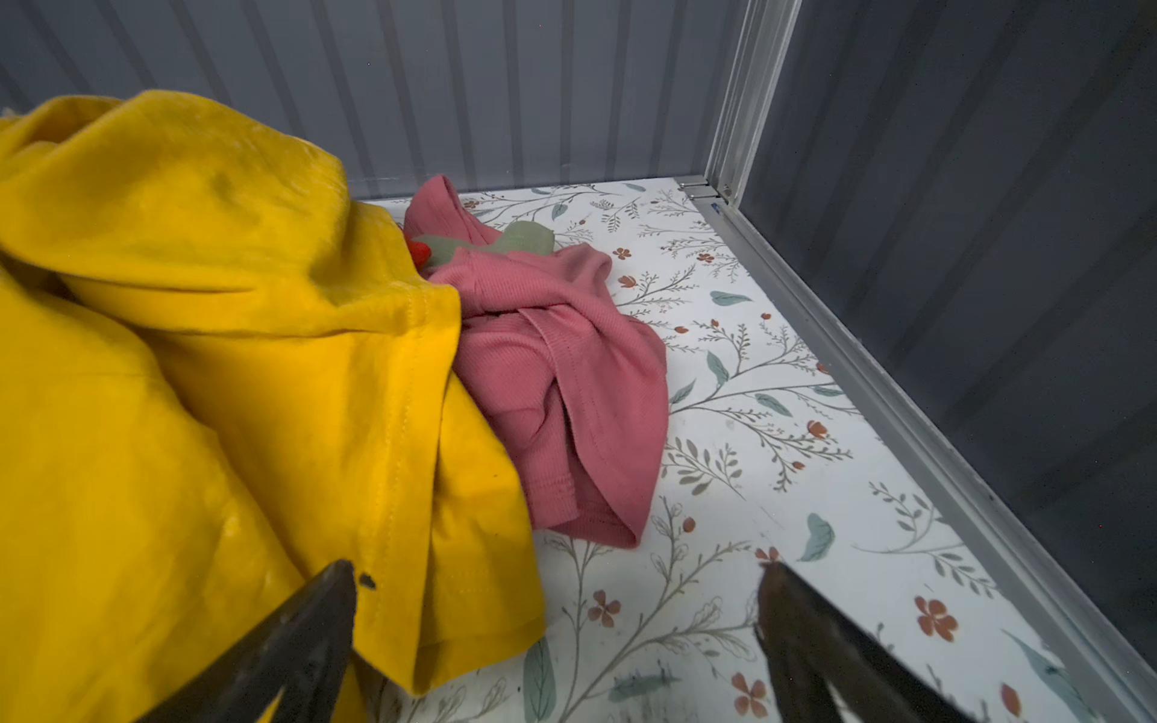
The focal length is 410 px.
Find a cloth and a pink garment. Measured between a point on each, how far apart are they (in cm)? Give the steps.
Cloth: at (560, 365), depth ≈ 19.6 cm
Pink garment: at (435, 214), depth ≈ 37.1 cm
Gap in the image plane ≈ 16.7 cm
Depth gap = 37.1 - 19.6 = 17.5 cm
Straight-line distance = √(gap in the image plane² + depth gap²) = √(16.7² + 17.5²) = 24.2 cm
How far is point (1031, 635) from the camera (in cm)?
17.4
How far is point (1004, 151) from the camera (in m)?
0.24
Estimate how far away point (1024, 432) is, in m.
0.25
